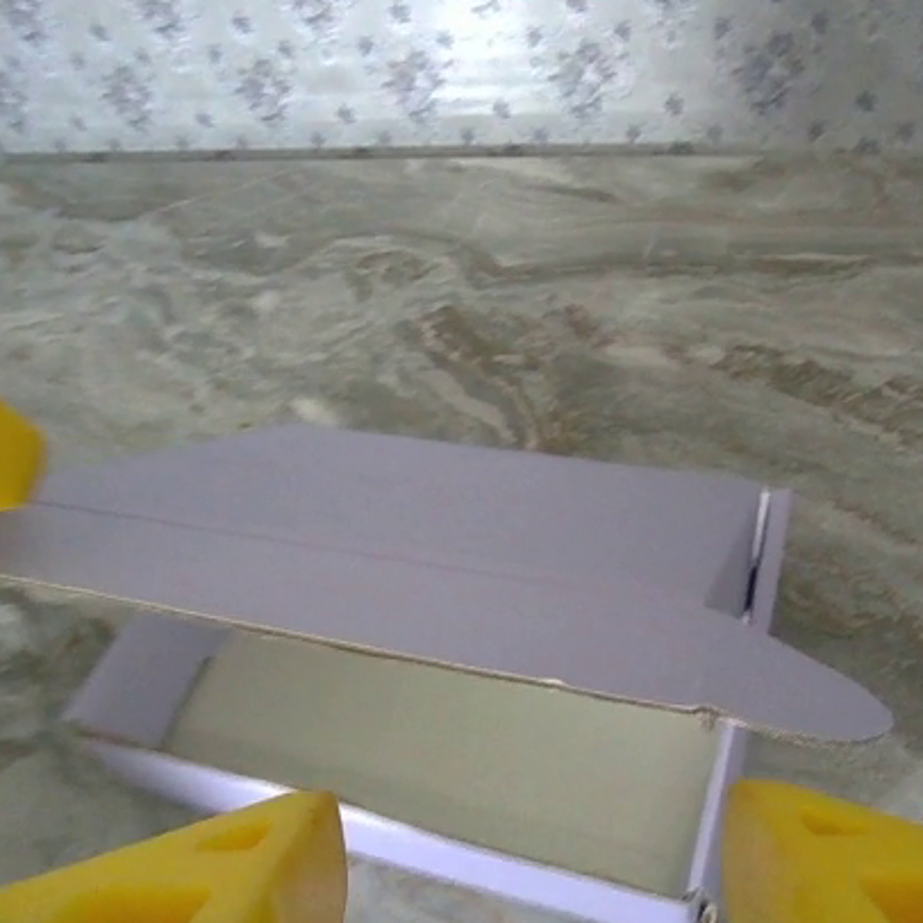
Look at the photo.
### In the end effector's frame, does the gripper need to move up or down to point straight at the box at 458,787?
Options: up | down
down

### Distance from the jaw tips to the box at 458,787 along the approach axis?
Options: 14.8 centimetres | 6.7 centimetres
14.8 centimetres

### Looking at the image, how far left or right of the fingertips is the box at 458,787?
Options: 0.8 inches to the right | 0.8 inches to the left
0.8 inches to the left

